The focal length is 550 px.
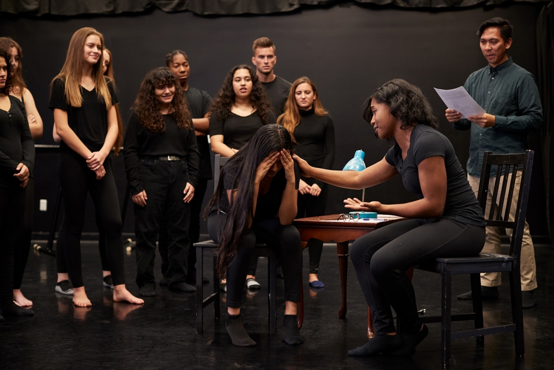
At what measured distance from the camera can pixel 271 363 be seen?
89.5 inches

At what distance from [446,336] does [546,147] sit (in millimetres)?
4304

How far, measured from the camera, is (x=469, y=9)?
5996 mm

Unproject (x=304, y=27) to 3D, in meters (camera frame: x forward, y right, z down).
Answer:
(6.21, 0.31, -1.79)

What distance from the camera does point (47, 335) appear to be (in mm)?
2711

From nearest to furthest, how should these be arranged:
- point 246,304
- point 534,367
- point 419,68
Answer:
point 534,367, point 246,304, point 419,68

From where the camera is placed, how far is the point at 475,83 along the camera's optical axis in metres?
3.73

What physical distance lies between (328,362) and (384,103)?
3.71 ft

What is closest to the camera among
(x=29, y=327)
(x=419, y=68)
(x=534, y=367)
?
(x=534, y=367)

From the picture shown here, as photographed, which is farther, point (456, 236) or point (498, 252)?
point (498, 252)

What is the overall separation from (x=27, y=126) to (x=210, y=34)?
342cm

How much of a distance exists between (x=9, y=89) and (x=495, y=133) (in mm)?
2967

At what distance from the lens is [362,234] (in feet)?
8.47

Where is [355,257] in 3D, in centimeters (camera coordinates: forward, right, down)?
(245, 35, 32)

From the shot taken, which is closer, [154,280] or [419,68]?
[154,280]

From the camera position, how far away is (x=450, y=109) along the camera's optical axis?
3.45 m

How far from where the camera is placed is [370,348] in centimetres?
235

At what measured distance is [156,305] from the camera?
338 centimetres

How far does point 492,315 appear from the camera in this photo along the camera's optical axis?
3.10m

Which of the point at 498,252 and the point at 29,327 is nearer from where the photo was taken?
the point at 29,327

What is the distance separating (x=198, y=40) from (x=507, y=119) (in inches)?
154

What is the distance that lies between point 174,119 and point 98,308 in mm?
1320

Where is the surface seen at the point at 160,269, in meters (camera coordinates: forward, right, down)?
(4.70, -1.01, 0.73)
